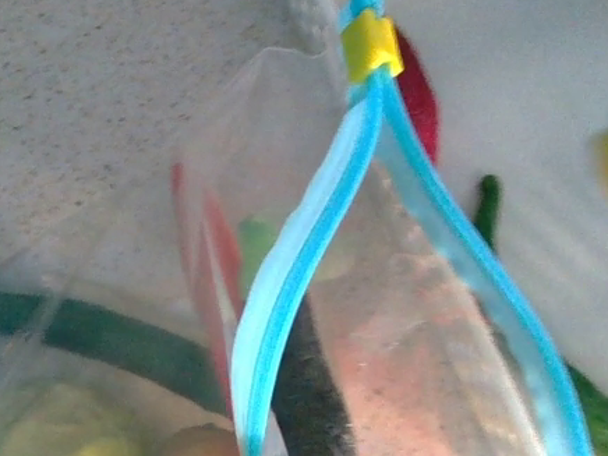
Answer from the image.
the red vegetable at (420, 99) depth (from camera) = 27cm
